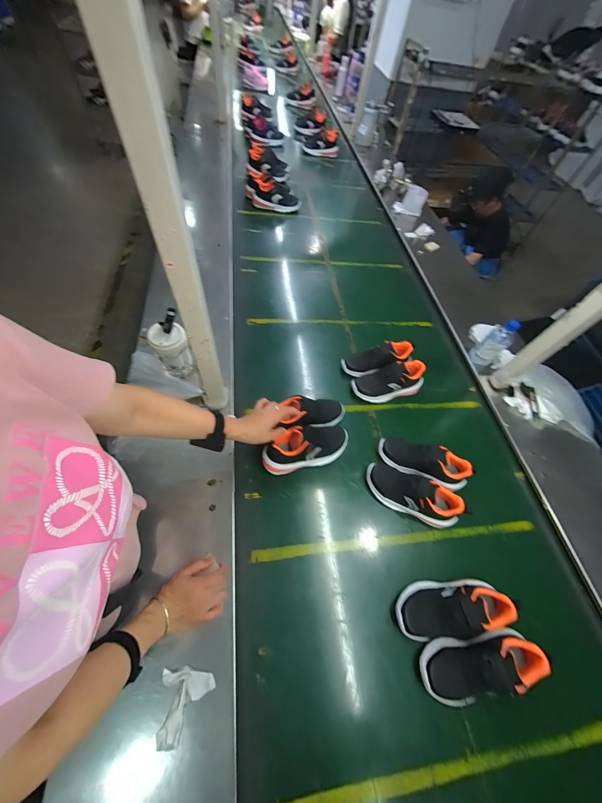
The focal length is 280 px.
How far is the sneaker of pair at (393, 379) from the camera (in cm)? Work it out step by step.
Endpoints: (351, 389), (426, 367)
Real span ≈ 23.5 cm
Span in pixels = √((426 - 351)² + (389 - 367)²) = 78 px
Distance from the camera = focal length × real span / span in pixels = 280 × 23.5 / 78 = 84.4 cm
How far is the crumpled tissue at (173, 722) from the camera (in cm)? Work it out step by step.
Endpoints: (184, 666), (176, 748)
Real span ≈ 13.5 cm
Span in pixels = √((184 - 176)² + (748 - 666)²) = 82 px
Distance from the camera = focal length × real span / span in pixels = 280 × 13.5 / 82 = 46.1 cm
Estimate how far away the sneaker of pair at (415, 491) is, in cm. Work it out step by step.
Endpoints: (365, 471), (463, 513)
Real span ≈ 25.3 cm
Span in pixels = √((463 - 365)² + (513 - 471)²) = 107 px
Distance from the camera = focal length × real span / span in pixels = 280 × 25.3 / 107 = 66.2 cm
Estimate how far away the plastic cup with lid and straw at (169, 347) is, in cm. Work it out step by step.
Endpoints: (160, 321), (186, 378)
Real span ≈ 16.4 cm
Span in pixels = √((186 - 160)² + (378 - 321)²) = 63 px
Distance from the camera = focal length × real span / span in pixels = 280 × 16.4 / 63 = 72.9 cm
